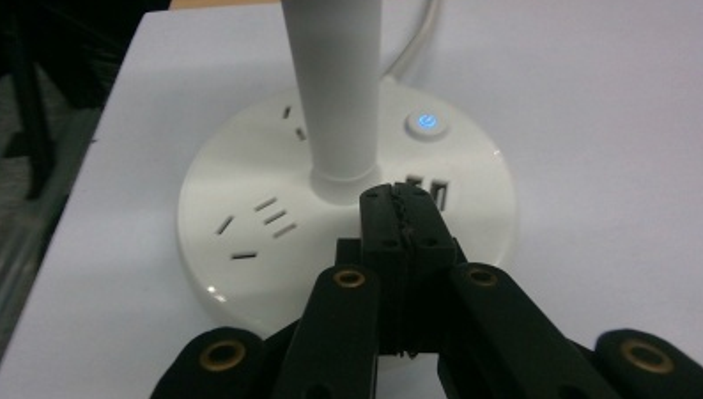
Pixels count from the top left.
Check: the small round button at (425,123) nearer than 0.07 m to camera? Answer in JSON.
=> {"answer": false}
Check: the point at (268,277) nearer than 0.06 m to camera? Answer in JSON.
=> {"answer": false}
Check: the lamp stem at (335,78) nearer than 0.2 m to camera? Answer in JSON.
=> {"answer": true}
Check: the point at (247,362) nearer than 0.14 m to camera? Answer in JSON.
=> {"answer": true}
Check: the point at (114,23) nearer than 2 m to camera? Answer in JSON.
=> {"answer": true}
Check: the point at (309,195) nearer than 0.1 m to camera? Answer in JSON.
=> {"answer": false}
